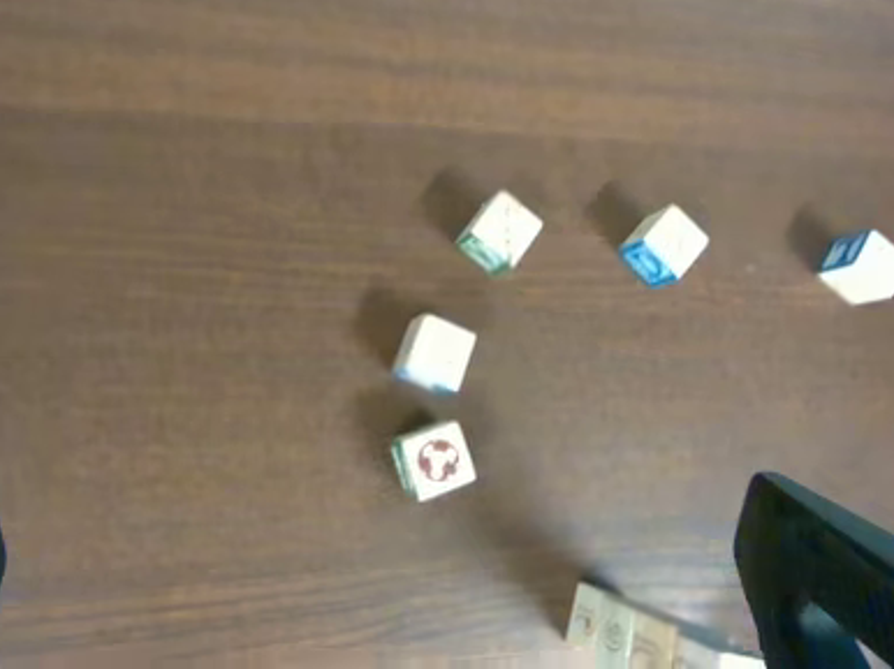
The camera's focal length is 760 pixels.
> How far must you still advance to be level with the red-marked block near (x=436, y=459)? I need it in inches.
About 8.5 inches
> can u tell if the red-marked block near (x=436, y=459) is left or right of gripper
Right
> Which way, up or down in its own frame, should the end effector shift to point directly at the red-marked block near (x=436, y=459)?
Down
